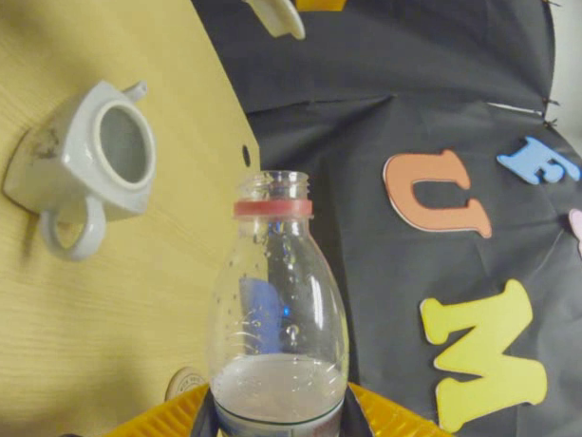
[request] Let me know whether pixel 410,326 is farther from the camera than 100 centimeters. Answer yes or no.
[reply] no
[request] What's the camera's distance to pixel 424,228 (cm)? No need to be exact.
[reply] about 68 centimeters
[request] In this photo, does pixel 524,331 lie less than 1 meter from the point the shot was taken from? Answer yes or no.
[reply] yes
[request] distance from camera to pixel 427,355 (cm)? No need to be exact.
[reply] about 55 centimeters
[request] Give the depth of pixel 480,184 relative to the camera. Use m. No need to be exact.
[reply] about 0.69 meters
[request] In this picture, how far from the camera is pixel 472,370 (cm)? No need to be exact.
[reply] about 50 centimeters
